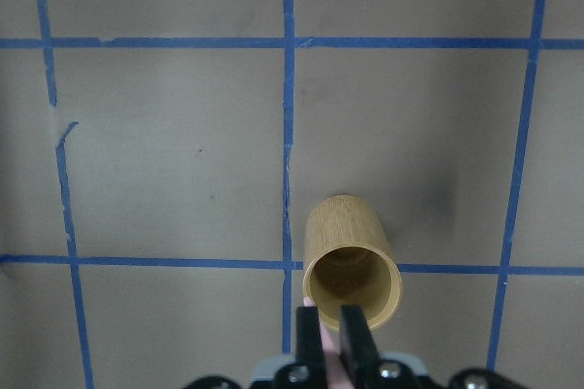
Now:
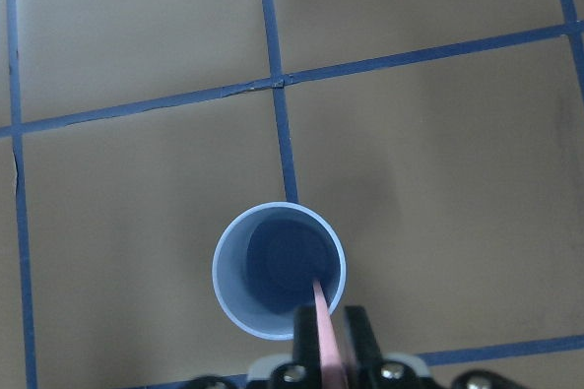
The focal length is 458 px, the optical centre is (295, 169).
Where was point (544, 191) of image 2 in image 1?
out of view
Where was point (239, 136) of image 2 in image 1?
out of view
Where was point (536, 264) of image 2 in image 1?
out of view
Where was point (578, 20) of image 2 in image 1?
out of view
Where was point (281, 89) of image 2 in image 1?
out of view
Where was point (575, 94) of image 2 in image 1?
out of view
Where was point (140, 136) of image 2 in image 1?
out of view
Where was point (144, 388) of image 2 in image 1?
out of view
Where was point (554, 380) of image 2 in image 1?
[219, 69]
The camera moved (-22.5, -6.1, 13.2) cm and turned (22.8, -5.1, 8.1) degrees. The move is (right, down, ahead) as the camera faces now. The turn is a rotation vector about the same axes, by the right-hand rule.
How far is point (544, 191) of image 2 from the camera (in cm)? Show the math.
Same point in image 1: out of view, so can't triangulate
Depth by eye ≈ 35.0 cm
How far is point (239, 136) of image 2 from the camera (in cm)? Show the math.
Same point in image 1: out of view, so can't triangulate
Depth by eye ≈ 38.7 cm
